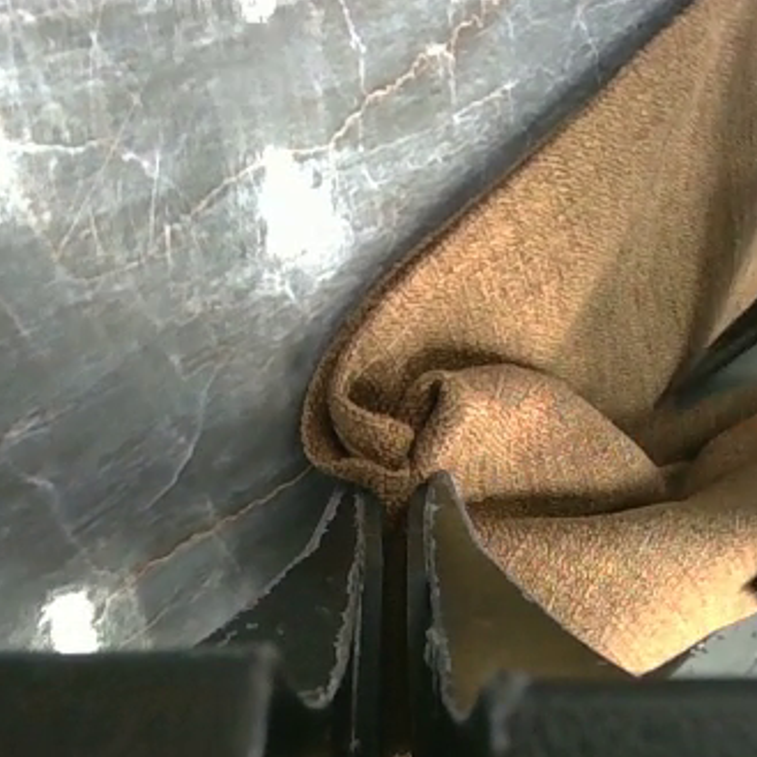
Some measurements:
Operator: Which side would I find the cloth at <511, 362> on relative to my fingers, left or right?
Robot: right
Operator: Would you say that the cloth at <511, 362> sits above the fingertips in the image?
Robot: yes
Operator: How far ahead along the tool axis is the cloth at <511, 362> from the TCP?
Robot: approx. 2.5 centimetres
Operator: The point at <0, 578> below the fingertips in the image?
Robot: yes
